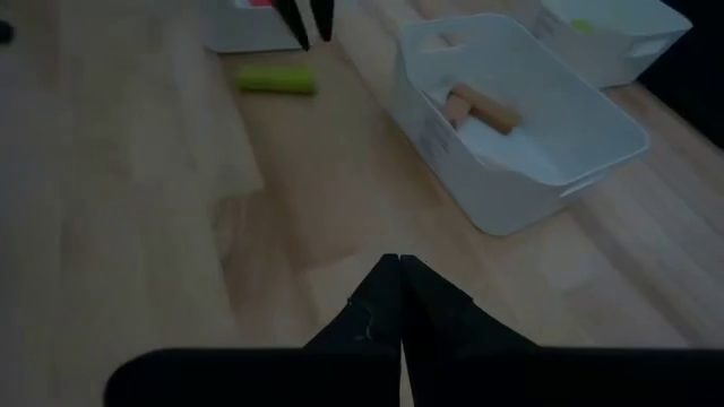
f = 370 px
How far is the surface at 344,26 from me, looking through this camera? 18.0 in
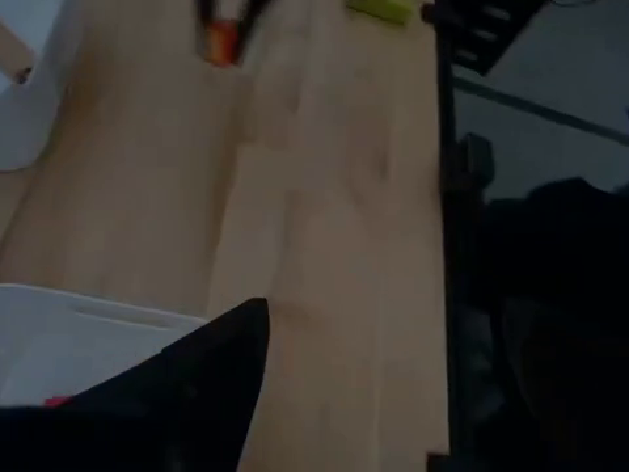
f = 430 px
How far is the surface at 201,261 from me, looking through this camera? 13.3 in
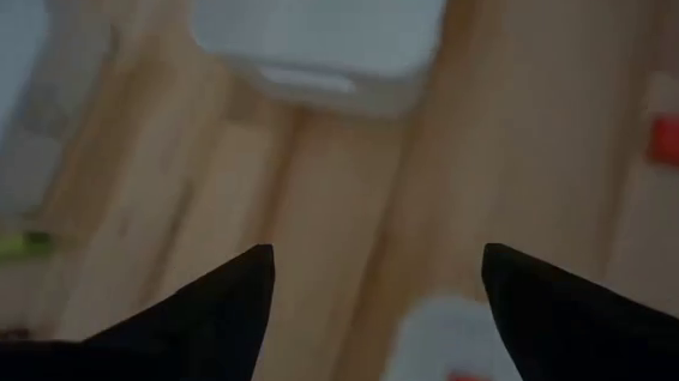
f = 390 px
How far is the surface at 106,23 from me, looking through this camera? 13.1 in
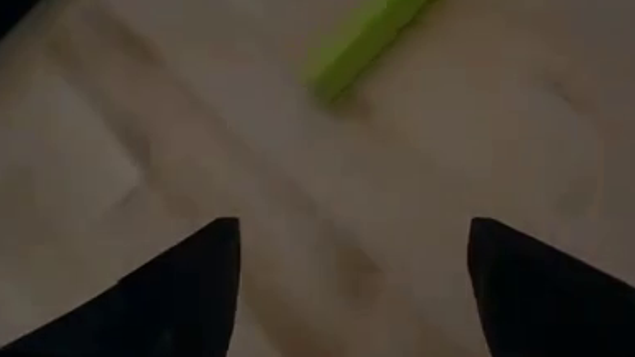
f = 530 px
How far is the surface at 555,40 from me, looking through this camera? 8.4 in
